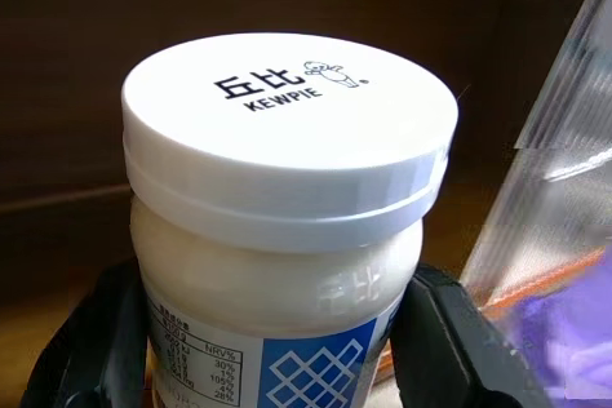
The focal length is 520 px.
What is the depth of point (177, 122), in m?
0.067
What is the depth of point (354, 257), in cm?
7.0
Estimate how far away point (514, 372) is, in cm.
7.0
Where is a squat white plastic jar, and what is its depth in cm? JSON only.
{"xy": [287, 155], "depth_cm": 6.1}
